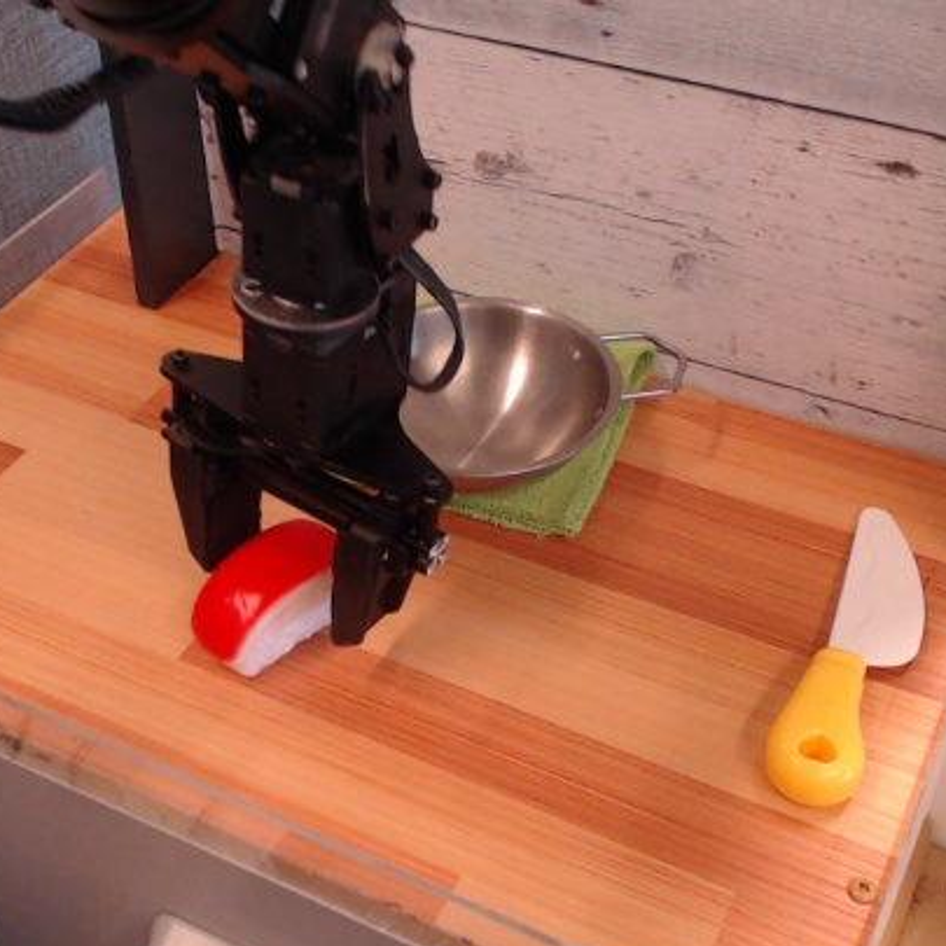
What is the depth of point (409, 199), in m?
0.368
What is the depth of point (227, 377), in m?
0.422
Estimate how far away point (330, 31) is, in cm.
31.0
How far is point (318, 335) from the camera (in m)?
0.369
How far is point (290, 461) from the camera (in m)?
0.424
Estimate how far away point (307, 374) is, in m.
0.382
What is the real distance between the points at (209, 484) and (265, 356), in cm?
6.2
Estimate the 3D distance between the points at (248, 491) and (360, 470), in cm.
7.4
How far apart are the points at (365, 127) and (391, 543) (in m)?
0.119
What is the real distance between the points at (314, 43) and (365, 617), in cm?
17.3
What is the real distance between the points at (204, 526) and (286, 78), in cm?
17.5
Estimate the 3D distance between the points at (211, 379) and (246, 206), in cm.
7.2
